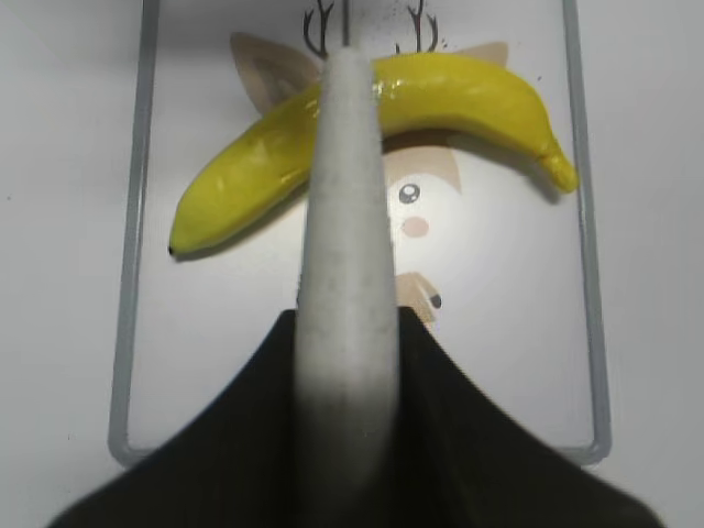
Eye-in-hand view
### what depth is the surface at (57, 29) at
Approx. 27.5 cm

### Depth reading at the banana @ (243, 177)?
Approx. 22.7 cm

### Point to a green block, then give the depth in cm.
I can't spot any green block.

